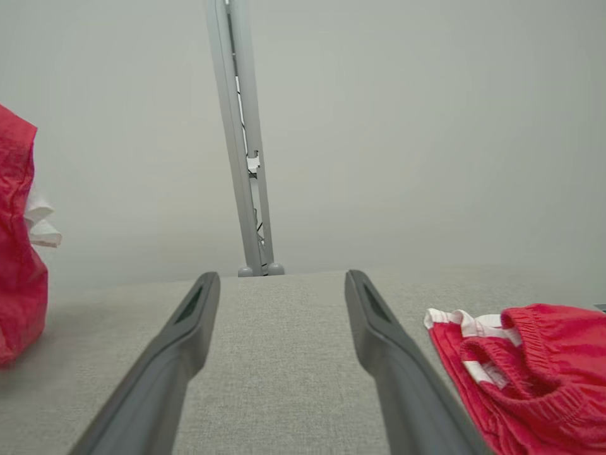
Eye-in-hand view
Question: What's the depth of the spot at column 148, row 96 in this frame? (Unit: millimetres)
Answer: 599 millimetres

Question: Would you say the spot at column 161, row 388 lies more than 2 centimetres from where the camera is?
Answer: Yes

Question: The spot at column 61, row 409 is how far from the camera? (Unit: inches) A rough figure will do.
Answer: 9 inches

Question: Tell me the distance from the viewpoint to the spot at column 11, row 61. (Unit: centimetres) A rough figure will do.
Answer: 56 centimetres

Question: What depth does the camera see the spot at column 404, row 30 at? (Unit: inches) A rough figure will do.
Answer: 23 inches

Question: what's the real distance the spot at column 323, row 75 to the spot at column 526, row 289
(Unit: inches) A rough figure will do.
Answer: 19 inches

